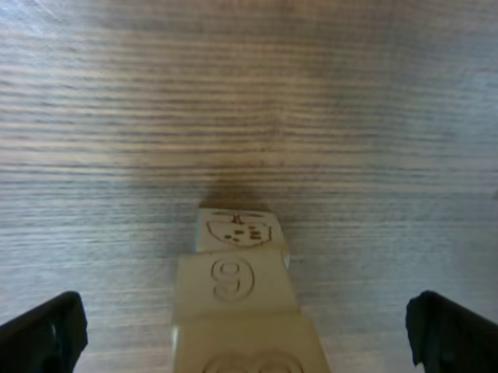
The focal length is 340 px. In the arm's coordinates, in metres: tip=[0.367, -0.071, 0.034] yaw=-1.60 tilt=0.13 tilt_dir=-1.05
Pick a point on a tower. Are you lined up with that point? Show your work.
Tower: at (236, 285)
Where the gripper would land: (237, 230)
Gap right in the picture: about -0.004 m
Gap up in the picture: about 0.010 m (measured in the arm's xy plane; from this camera angle, the point appears below the landing spot)
Picture right, in the arm's axes = (cos(yaw), sin(yaw)) = (cos(-1.60), sin(-1.60)) = (-0.029, -1.000)
Picture up, in the arm's axes = (-sin(yaw), cos(yaw)) = (1.000, -0.029)
Move = gap right * picture right + gap up * picture up = -0.004 * (-0.029, -1.000) + 0.010 * (1.000, -0.029) = (0.010, 0.004) m
Target = tip + move = (0.367, -0.071) + (0.010, 0.004) = (0.377, -0.067) m
Distance to move = sqrt(0.010^2 + 0.004^2) = 0.011 m
Lined up (within 0.02 m)? 0.011 < 0.02, so yes
